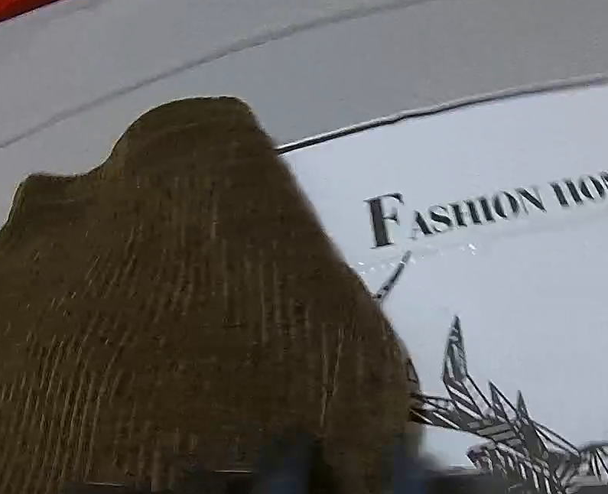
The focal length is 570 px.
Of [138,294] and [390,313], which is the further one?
[390,313]

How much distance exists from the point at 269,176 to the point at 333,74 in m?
0.142

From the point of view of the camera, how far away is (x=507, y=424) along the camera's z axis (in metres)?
0.174

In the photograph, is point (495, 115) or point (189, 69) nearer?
point (495, 115)

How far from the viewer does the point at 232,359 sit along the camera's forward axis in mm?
167

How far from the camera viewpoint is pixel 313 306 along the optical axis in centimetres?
17.4

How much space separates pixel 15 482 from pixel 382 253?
166 mm

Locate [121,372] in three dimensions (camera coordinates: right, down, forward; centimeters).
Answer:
(-5.9, 3.8, 17.3)

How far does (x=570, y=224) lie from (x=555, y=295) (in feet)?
0.119

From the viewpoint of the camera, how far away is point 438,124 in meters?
0.278

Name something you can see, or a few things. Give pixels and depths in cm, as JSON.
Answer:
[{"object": "pants", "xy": [127, 332], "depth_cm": 18.1}]

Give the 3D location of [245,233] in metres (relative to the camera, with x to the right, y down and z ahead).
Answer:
(-0.020, -0.005, 0.197)

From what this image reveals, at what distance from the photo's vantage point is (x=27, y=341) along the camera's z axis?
194mm

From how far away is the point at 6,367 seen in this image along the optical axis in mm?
190

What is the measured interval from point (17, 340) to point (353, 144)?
0.595ft

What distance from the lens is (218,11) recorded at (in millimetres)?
444

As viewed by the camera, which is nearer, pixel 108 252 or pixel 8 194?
pixel 108 252

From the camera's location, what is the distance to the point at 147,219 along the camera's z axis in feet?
0.694
